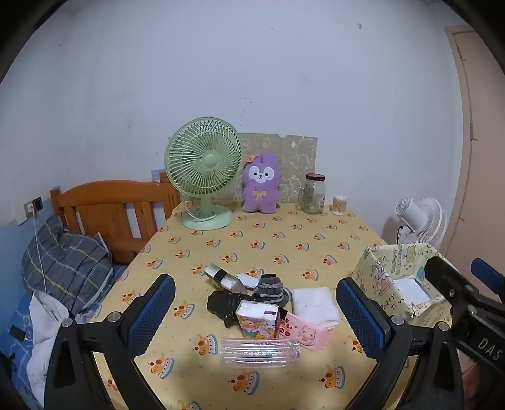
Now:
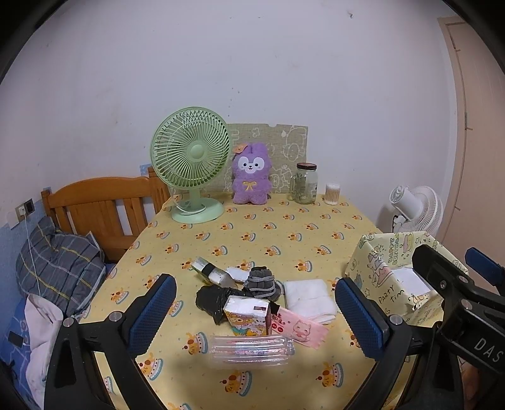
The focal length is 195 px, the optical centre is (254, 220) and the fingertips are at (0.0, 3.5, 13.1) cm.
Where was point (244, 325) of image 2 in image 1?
[254, 328]
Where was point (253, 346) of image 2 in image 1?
[262, 348]
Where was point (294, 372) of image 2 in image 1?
[299, 373]
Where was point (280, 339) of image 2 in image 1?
[286, 342]
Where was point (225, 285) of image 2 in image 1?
[236, 291]
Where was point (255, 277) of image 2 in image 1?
[265, 283]
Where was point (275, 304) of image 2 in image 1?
[283, 309]
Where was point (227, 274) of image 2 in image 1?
[238, 280]
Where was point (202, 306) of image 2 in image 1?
[213, 309]
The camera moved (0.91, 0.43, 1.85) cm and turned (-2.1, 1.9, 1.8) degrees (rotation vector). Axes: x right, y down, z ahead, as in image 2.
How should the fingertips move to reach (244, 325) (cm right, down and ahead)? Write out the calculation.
Same point in image 1: (254, 328)
Lens distortion: too large to triangulate
Depth ≈ 21.4 cm
Right of the camera ≈ -1.3 cm
Down from the camera ≈ 12.9 cm
From the fingertips = (right, down, depth) - fingertips = (-1.3, 12.9, 21.4) - (0.0, 3.5, 13.1) = (-1.3, 9.4, 8.3) cm
Would closing now pinch that exact spot? no
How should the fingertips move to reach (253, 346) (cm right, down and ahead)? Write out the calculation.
Same point in image 1: (262, 348)
Lens distortion: too large to triangulate
Depth ≈ 21.1 cm
Right of the camera ≈ -0.1 cm
Down from the camera ≈ 16.2 cm
From the fingertips = (right, down, depth) - fingertips = (-0.1, 16.2, 21.1) - (0.0, 3.5, 13.1) = (-0.1, 12.7, 8.0) cm
Would closing now pinch that exact spot? no
